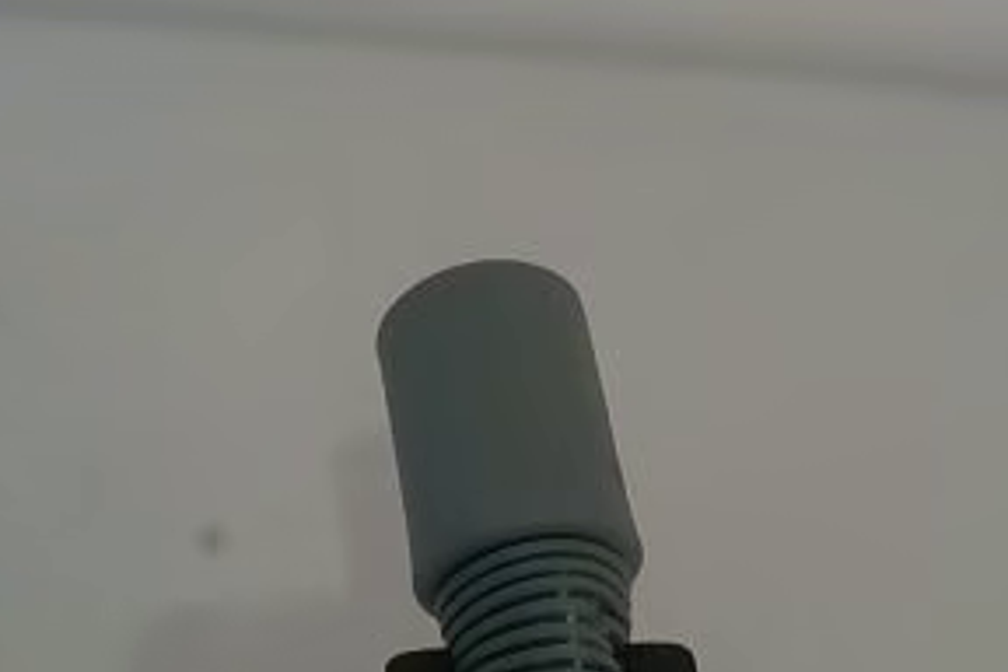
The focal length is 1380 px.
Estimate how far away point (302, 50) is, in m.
0.274
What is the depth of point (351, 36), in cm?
27.6
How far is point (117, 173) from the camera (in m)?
0.255
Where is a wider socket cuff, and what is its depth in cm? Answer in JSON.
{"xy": [502, 428], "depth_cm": 17.1}
